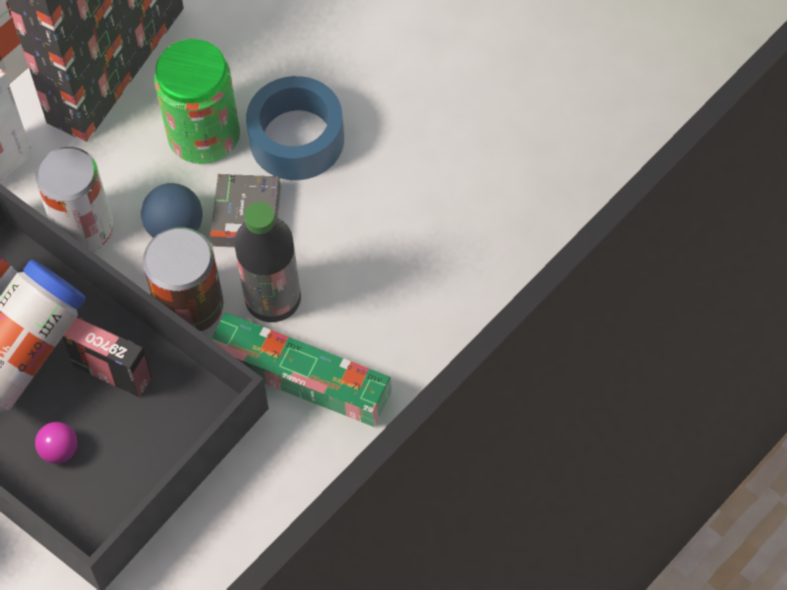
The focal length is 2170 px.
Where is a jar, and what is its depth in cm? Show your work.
Position in the image: (197, 101)
Opposite edges: (160, 108), (233, 94)
Span in the image = sqrt((233 - 160)^2 + (108 - 94)^2) = 74 px
Actual span: about 7.9 cm
Depth = focal length * actual span / span in the image = 2170 * 7.9 / 74 = 231.7 cm
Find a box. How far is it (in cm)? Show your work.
Position in the image: (107, 356)
Opposite edges: (63, 335), (151, 377)
Span in the image = sqrt((151 - 63)^2 + (377 - 335)^2) = 98 px
Actual span: about 10.5 cm
Depth = focal length * actual span / span in the image = 2170 * 10.5 / 98 = 232.5 cm
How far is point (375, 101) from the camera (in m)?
2.452
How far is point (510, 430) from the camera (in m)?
1.993
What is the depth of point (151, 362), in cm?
230.6
